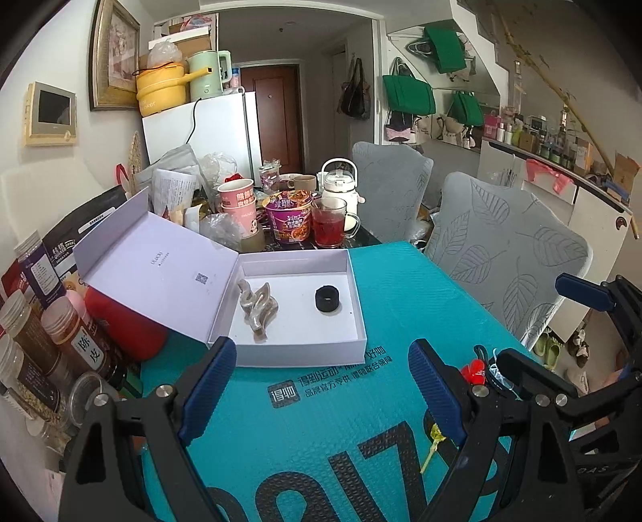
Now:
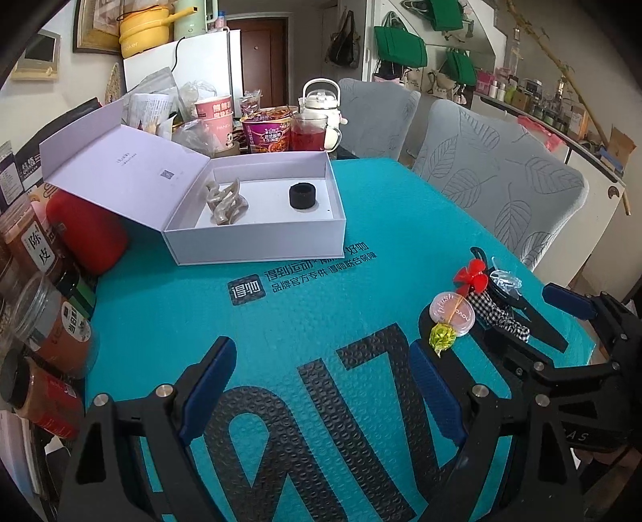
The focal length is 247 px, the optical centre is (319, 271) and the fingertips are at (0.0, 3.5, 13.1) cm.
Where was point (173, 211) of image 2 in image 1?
[213, 322]
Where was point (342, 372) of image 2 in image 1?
[361, 461]
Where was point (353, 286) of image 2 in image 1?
[372, 391]
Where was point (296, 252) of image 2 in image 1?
[324, 362]
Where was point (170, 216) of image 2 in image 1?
[211, 327]
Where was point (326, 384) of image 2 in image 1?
[349, 469]
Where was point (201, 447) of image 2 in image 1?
[254, 513]
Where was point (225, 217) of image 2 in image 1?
[259, 323]
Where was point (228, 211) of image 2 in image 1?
[261, 316]
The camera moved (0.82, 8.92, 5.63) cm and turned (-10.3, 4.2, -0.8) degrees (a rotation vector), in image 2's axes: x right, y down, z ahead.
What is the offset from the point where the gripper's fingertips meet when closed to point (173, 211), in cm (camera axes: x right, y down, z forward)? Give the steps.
In image 1: (213, 322)
Lens distortion: too large to triangulate
Estimated depth ≈ 27.5 cm
Right of the camera ≈ -19.1 cm
Down from the camera ≈ -7.8 cm
Offset = (right, down, depth) - fingertips = (-19.1, -7.8, 27.5) - (0.0, 3.5, 13.1) = (-19.1, -11.3, 14.4) cm
Would the fingertips close on that exact spot? no
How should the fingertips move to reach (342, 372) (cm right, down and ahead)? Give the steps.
In image 1: (361, 461)
Lens distortion: too large to triangulate
Estimated depth ≈ 20.5 cm
Right of the camera ≈ 2.0 cm
Down from the camera ≈ 9.0 cm
Offset = (right, down, depth) - fingertips = (2.0, 9.0, 20.5) - (0.0, 3.5, 13.1) = (2.0, 5.5, 7.4) cm
Would the fingertips close on that exact spot? no
